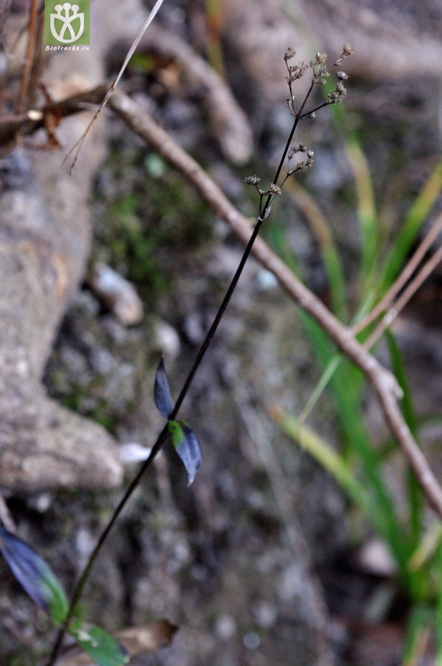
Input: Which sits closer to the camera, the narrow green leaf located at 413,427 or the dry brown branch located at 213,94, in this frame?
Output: the narrow green leaf
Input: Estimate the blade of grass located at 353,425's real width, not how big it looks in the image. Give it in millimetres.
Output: ~8 mm
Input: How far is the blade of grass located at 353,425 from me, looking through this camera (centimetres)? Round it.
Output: ~28 cm
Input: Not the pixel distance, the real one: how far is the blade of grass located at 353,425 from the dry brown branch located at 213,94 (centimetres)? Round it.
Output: ~15 cm
